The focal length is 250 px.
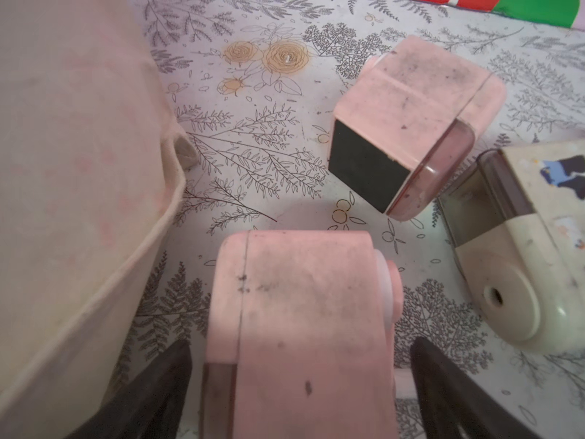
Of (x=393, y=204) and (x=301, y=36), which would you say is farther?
(x=301, y=36)

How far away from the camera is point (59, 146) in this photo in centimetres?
7.9

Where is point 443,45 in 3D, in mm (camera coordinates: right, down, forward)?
(135, -144, 212)

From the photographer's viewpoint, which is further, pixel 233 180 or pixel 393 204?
pixel 233 180

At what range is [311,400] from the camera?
2.99 inches

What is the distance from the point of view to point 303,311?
8.6 cm

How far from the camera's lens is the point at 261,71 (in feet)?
0.684

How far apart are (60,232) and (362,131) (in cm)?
12.0

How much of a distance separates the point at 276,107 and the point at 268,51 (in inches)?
2.51

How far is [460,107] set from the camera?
0.115 meters

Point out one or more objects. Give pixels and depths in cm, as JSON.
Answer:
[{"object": "cream sharpener", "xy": [522, 266], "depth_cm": 10.1}, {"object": "pink sharpener", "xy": [302, 304], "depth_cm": 8.6}]

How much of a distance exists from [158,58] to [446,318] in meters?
0.288

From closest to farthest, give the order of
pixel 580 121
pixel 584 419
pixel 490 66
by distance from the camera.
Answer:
pixel 584 419
pixel 580 121
pixel 490 66

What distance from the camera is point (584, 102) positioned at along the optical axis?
0.182 meters

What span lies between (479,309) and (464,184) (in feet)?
0.208

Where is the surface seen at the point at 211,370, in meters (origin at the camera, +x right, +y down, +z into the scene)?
(-0.026, 0.045, 0.081)

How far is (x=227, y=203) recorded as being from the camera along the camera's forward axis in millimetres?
164

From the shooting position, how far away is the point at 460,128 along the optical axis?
115 millimetres
